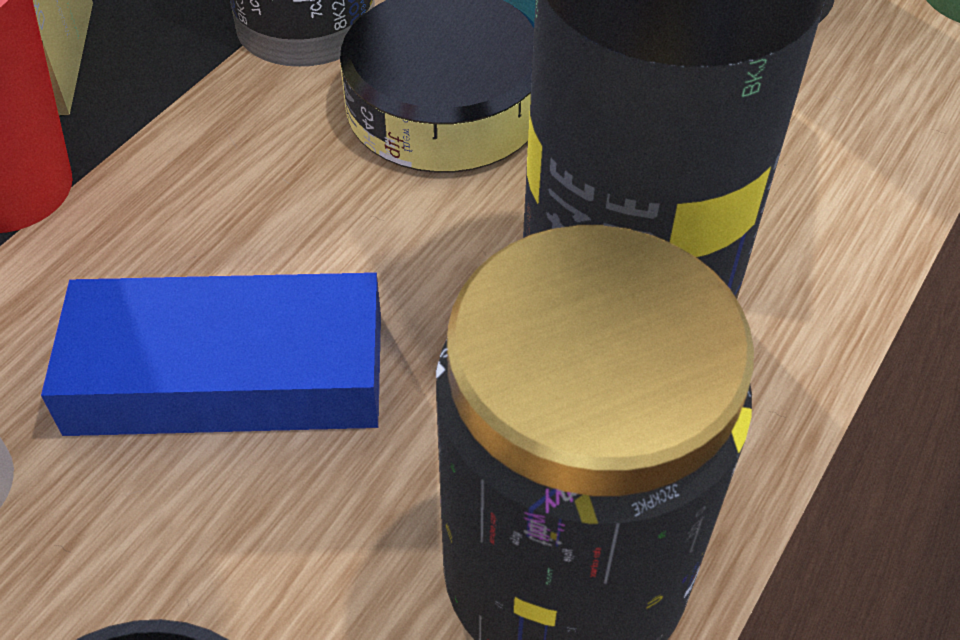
Judging from the image, the block @ (x=216, y=354) is about 10.9 cm long.
The real width of the block @ (x=216, y=354) is roughly 5.5 cm.
Measured from the camera, the closer of the can @ (x=439, y=82) and the jar @ (x=587, y=434) is the jar.
Looking through the camera, the block @ (x=216, y=354) is about 37.9 cm away.
